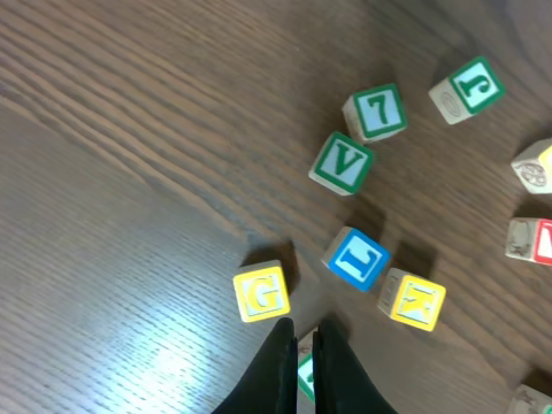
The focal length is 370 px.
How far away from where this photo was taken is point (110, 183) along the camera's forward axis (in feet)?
0.853

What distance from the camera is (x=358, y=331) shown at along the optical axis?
262 millimetres

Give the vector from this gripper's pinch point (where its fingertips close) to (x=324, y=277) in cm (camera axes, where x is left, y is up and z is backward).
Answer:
(-2.9, -1.6, -16.7)

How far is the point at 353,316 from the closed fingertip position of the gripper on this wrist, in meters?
0.179

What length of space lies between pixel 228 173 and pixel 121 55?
108 mm

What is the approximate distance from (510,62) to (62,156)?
12.83 inches

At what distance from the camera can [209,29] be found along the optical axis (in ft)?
0.860

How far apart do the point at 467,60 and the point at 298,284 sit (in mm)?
205

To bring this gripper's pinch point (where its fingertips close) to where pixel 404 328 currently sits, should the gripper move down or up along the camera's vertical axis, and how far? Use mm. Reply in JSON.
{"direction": "down", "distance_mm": 54}

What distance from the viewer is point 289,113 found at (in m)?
0.262

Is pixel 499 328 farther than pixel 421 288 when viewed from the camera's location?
Yes

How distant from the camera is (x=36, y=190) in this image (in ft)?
0.850

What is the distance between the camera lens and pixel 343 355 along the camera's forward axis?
71 millimetres

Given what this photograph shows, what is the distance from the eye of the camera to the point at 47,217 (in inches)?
10.19

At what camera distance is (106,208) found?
26.0cm

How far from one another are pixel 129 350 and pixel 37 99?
18.0 centimetres

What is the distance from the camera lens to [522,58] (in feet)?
0.870

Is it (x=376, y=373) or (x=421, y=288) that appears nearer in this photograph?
(x=421, y=288)

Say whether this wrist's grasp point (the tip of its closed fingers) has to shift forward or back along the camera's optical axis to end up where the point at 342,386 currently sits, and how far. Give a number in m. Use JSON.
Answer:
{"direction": "back", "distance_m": 0.035}

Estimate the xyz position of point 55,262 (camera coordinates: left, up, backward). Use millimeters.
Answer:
(147, -37, -259)

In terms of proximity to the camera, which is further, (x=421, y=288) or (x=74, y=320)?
(x=74, y=320)

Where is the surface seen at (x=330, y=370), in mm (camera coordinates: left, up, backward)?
(-10, -30, -67)

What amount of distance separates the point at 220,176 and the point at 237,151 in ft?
0.069

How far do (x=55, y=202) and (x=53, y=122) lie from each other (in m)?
0.054

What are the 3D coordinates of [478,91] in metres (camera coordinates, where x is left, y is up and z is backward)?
(-0.132, 0.075, -0.234)
